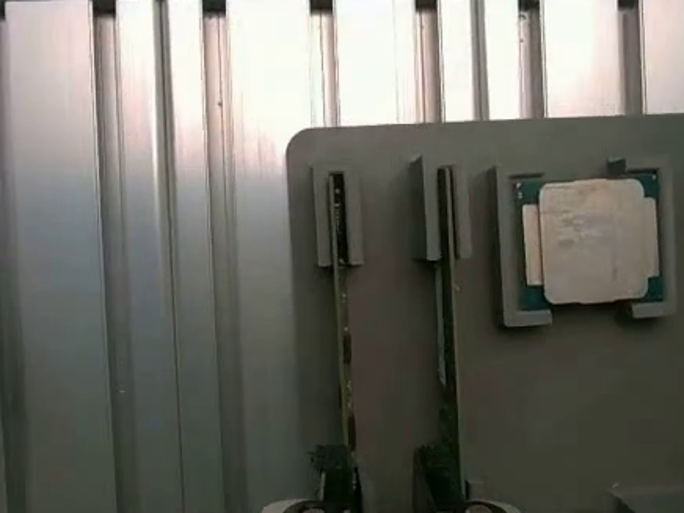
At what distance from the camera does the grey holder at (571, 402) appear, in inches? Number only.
9.1
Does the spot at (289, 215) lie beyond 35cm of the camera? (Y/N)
N
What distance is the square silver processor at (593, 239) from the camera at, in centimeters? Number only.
21.8
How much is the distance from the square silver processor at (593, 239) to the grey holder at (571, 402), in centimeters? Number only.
6.3
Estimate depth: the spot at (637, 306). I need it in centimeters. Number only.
22.2
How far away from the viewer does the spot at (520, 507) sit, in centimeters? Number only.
23.1
